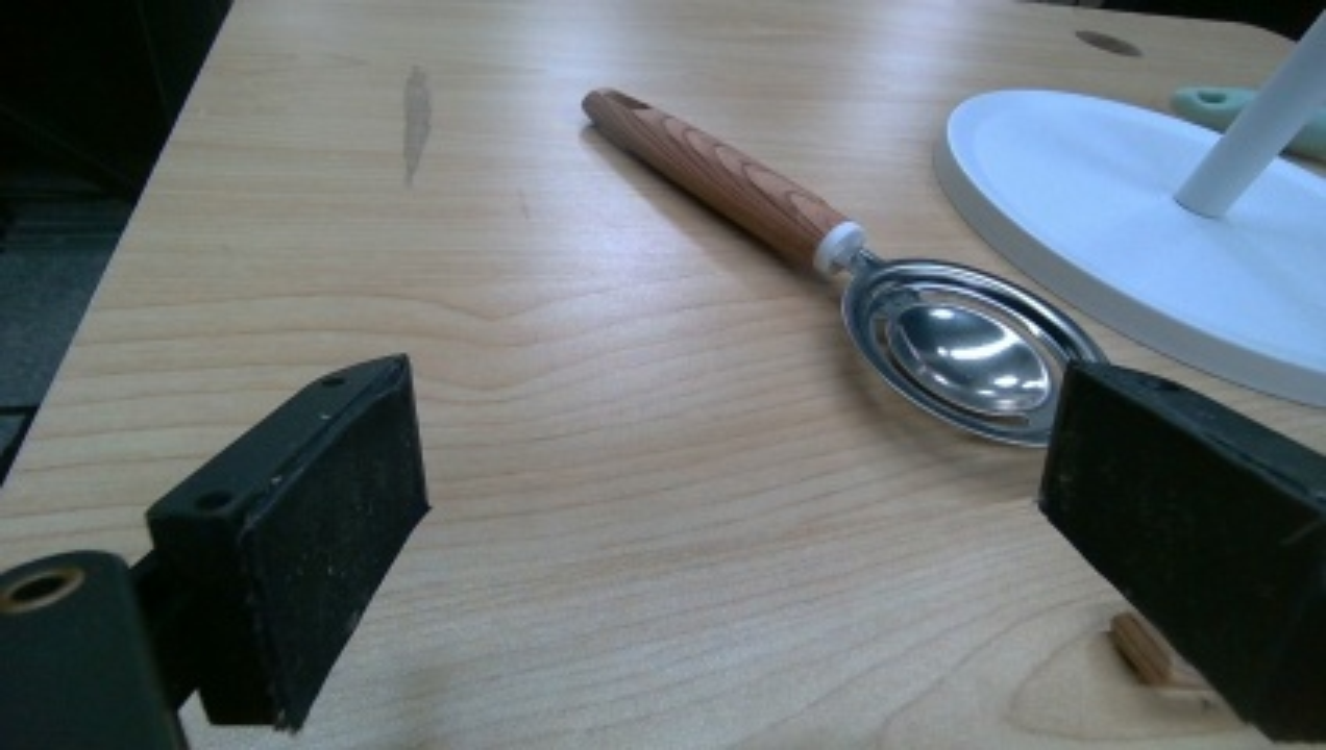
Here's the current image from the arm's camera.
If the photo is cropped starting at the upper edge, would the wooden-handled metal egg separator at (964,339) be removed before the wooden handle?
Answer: No
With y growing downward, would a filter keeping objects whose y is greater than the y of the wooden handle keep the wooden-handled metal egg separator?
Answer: Yes
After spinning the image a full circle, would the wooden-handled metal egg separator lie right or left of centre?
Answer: Right
